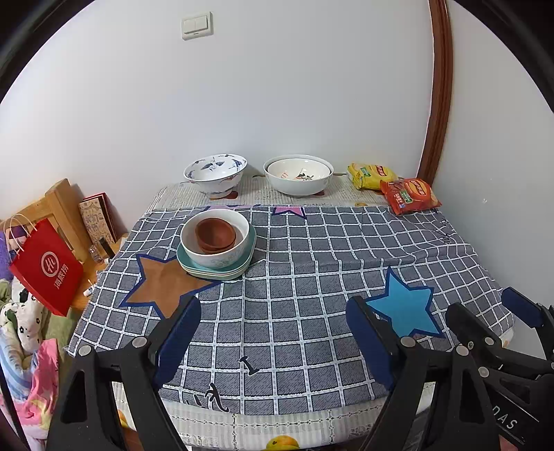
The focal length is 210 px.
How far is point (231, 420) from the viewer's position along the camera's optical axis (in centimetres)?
19.7

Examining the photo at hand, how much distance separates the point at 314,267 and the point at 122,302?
35.9 centimetres

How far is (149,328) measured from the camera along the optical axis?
287mm

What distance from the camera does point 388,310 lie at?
0.306 metres

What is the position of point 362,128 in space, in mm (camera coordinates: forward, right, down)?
(589, 294, -373)

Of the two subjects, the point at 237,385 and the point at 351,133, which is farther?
the point at 351,133

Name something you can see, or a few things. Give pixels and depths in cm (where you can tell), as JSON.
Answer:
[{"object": "larger white bowl", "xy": [298, 176]}, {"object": "red paper bag", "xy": [44, 267]}, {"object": "blue-patterned bowl", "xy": [215, 173], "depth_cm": 62.4}, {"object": "wooden rack", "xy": [59, 205]}, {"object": "yellow snack bag", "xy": [370, 172], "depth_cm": 58.6}]

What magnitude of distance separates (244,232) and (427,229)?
1.501 feet

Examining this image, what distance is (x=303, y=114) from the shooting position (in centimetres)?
55.9

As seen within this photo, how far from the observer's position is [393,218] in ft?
1.575

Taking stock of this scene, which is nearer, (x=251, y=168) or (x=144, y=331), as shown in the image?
(x=144, y=331)

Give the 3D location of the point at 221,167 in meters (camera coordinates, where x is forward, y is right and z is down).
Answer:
(0.624, -0.161, -0.231)

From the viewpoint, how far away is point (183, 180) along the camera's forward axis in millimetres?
661

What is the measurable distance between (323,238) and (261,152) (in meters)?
0.363

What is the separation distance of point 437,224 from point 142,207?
1.009 m

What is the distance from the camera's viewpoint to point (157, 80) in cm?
42.6

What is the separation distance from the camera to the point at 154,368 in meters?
0.061

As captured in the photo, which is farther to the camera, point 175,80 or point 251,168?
point 251,168
